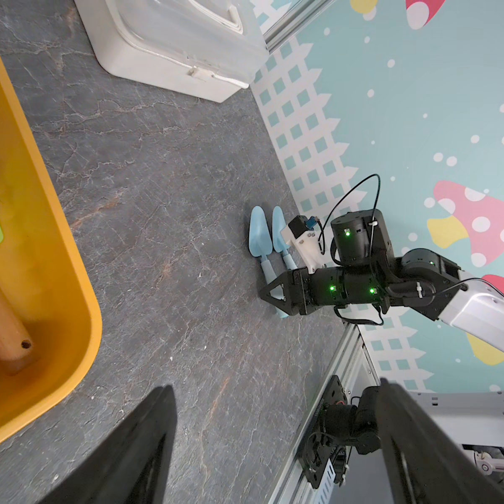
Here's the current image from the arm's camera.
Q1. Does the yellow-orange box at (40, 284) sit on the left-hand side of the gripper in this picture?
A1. Yes.

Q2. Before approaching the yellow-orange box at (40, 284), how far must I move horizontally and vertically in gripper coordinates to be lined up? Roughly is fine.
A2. Left by 20 cm, down by 5 cm.

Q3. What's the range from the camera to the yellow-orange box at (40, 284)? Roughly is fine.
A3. About 25 cm.

